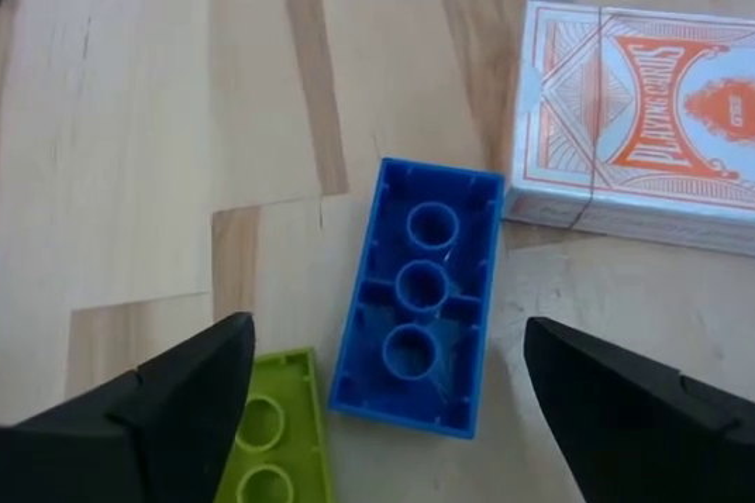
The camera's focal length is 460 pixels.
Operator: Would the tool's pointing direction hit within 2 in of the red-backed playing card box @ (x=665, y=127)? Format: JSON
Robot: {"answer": false}
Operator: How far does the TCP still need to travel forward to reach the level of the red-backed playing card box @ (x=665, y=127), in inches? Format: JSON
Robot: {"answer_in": 1.2}
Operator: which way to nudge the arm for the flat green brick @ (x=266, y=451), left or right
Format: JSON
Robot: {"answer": "left"}
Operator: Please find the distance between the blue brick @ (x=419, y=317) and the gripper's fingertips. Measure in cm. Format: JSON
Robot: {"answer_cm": 0.7}
